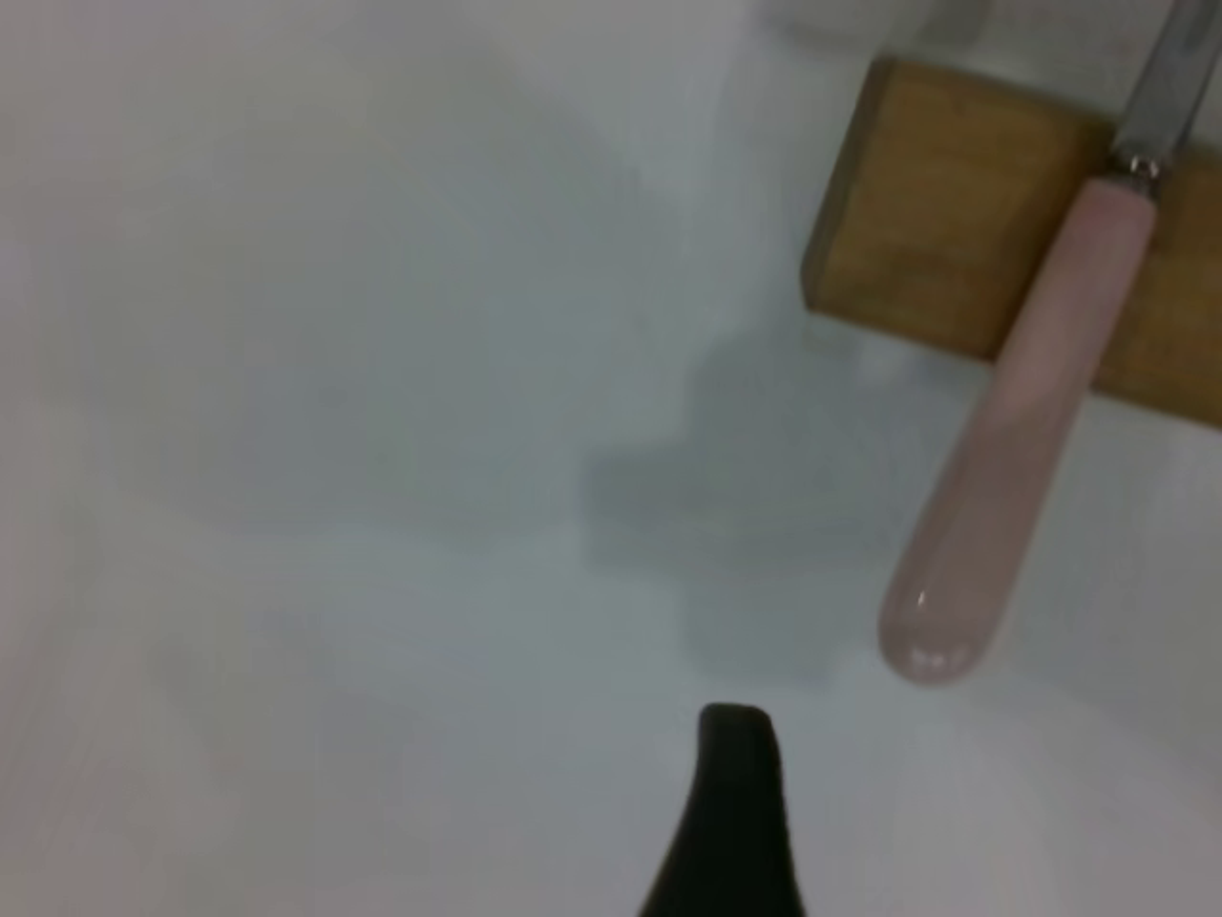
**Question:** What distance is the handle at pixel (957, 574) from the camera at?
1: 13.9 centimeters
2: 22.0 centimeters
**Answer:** 1

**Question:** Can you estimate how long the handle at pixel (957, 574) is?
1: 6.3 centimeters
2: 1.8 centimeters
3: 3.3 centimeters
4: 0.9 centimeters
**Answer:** 1

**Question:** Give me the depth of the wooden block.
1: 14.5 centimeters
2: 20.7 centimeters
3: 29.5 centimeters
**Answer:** 1

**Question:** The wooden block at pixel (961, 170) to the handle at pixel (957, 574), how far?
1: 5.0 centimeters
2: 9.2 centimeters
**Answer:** 1

